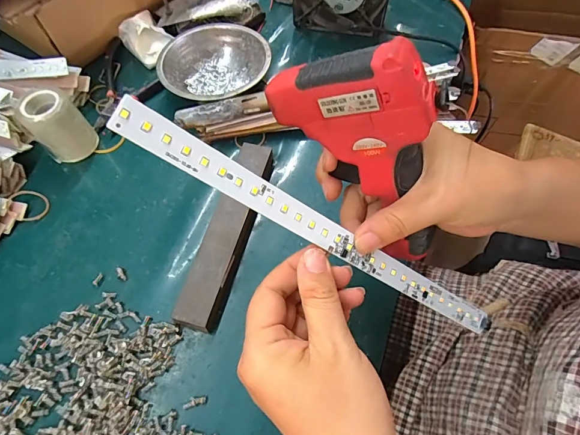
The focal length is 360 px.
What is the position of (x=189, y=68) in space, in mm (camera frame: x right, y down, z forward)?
(-125, -186, 456)

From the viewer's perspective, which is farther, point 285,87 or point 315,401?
point 285,87

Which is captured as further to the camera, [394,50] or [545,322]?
[545,322]

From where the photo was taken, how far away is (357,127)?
0.20 metres

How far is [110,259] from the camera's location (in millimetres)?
348

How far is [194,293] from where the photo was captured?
0.31 meters

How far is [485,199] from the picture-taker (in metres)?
0.20

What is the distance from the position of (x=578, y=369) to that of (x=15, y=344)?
41.0 cm

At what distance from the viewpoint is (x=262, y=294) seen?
8.14 inches

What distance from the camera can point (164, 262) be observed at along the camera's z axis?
1.134ft

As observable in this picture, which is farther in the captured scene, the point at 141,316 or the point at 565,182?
the point at 141,316

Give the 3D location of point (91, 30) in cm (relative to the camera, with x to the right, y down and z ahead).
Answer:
(-25.1, -23.6, 46.3)

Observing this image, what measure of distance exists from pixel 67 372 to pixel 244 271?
163mm

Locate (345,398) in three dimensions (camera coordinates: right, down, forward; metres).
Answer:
(0.027, 0.085, 0.170)

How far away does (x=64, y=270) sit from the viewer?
34.5 cm

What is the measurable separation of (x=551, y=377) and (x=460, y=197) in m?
0.13

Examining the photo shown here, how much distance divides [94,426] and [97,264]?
5.43 inches

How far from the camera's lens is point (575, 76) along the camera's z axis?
0.81 metres

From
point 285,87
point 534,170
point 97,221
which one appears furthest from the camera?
point 97,221

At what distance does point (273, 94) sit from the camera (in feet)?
0.67

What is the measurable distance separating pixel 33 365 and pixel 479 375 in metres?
0.38

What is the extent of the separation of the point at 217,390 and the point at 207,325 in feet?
0.17

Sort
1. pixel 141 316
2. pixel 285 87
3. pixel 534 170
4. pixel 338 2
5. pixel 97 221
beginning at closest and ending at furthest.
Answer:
pixel 285 87
pixel 534 170
pixel 141 316
pixel 97 221
pixel 338 2
